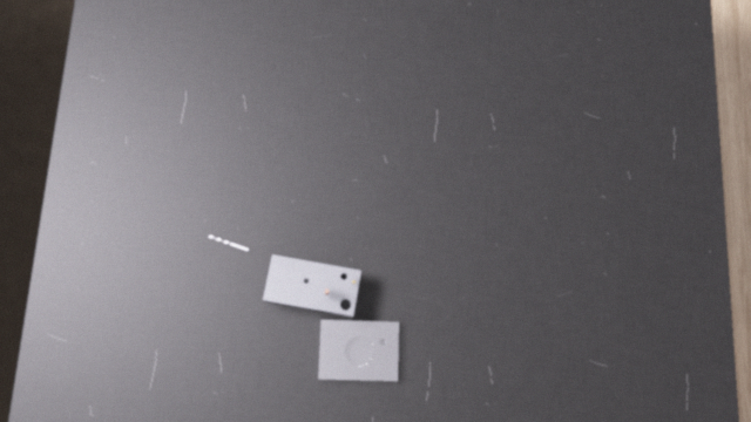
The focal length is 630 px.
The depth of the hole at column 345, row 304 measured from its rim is 24 mm.
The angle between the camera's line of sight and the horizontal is 77°.
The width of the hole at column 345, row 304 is 16 mm.
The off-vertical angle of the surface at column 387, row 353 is 90°.
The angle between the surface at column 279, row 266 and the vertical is 90°.
